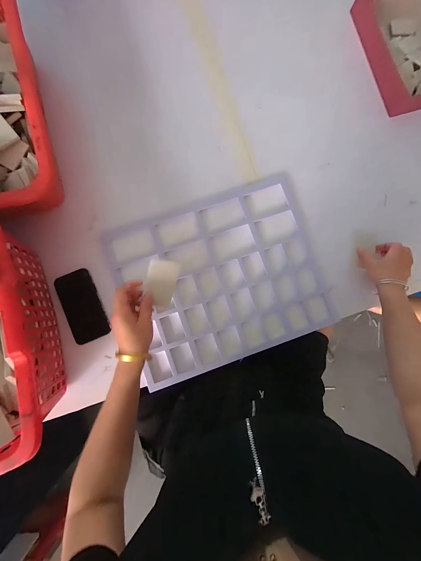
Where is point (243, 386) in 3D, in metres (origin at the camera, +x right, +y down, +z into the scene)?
(0.067, 0.217, 0.489)

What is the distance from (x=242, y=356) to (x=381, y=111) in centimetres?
68.1

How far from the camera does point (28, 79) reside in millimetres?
415

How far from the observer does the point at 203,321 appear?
1.654ft

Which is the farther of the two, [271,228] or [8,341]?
[271,228]

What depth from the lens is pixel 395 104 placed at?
560mm

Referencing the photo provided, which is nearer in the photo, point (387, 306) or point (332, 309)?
point (387, 306)

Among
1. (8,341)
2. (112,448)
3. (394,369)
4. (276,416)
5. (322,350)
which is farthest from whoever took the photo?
(322,350)

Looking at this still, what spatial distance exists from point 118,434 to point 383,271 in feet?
1.863

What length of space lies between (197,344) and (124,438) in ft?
0.662

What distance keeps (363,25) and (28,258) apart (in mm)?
914

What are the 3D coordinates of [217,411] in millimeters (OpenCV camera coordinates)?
(14, 261, 478)

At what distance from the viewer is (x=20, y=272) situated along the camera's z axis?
0.408 m

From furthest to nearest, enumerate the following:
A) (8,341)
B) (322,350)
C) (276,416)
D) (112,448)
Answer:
(322,350), (276,416), (112,448), (8,341)

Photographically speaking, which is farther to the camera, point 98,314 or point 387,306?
point 98,314

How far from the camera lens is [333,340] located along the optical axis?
1.234m

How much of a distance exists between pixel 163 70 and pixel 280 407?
2.632ft

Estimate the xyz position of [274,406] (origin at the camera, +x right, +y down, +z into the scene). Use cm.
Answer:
(12.9, 25.5, 48.2)

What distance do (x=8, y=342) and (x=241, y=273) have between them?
401 millimetres

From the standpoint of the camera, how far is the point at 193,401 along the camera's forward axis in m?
0.487

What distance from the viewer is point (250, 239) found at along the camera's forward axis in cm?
52.6

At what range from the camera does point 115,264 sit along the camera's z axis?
515mm

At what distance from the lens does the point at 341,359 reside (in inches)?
46.87
